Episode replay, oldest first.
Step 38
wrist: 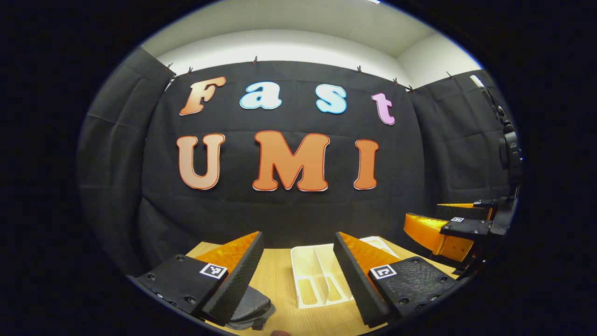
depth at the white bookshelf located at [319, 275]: 43.4cm
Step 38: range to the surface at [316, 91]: 78.1cm
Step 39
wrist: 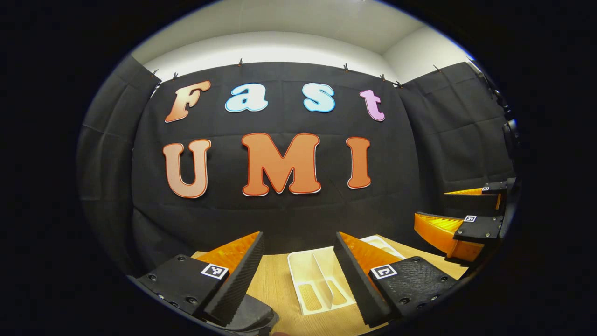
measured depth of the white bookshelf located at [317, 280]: 41.2cm
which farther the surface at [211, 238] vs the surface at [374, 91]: The surface at [374, 91]
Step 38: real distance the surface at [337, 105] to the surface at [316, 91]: 16.1cm
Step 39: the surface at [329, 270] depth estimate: 46.8cm
